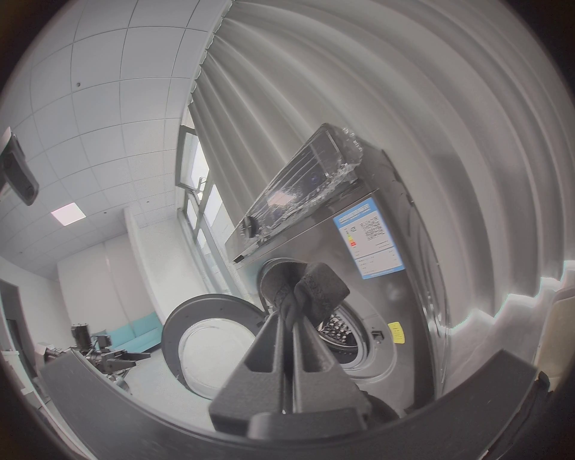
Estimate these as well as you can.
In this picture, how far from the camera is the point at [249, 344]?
45.2 centimetres.
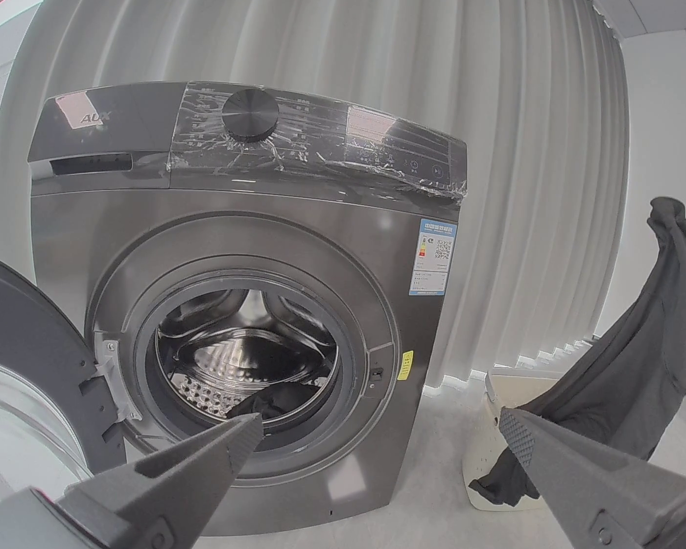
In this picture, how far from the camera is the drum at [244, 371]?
65.5 centimetres.
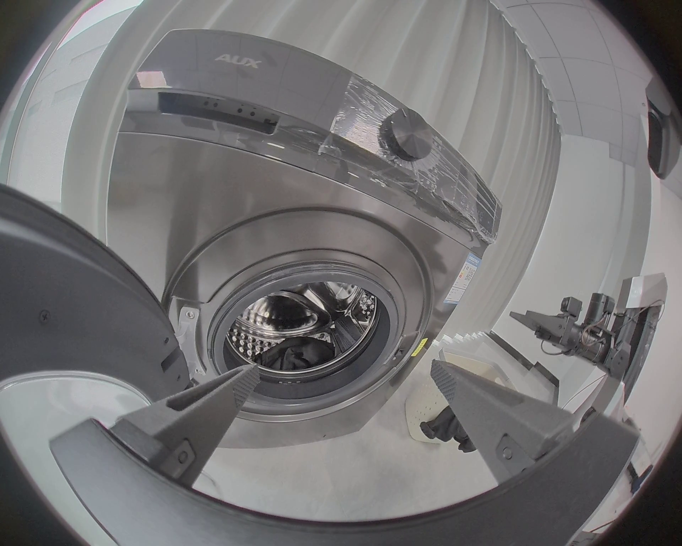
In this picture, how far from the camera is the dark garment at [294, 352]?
45.8 centimetres.
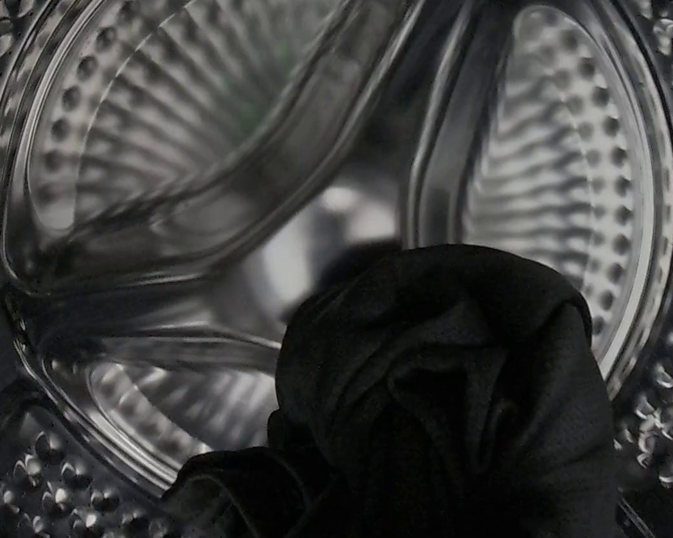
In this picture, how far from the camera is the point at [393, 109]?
15.2 centimetres.
